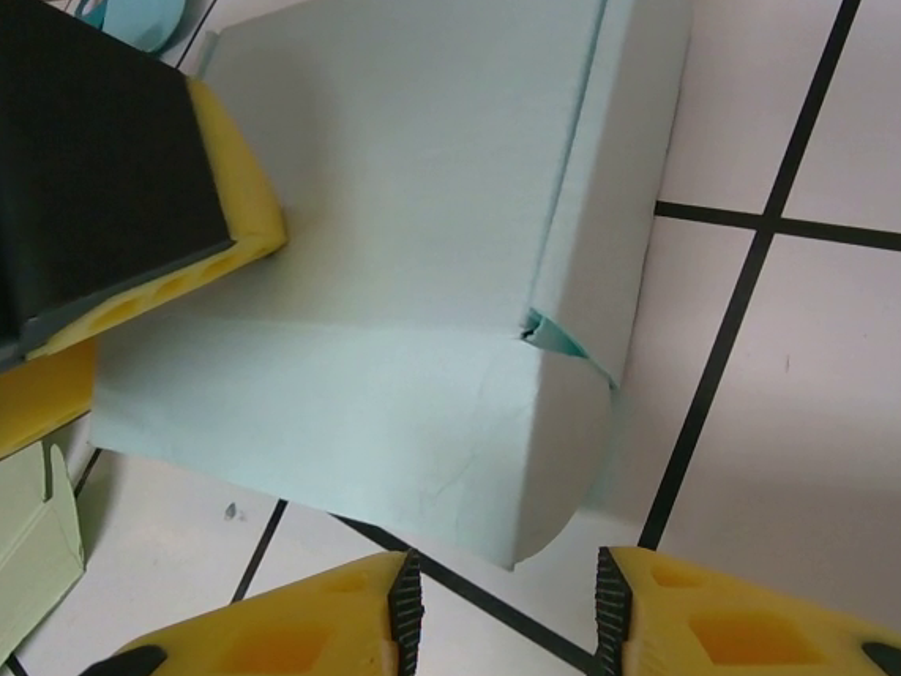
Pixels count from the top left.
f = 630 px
Quick sanity check: is the paper box at (455, 125) closer than 64 millimetres to the end effector tips? Return a boolean. false
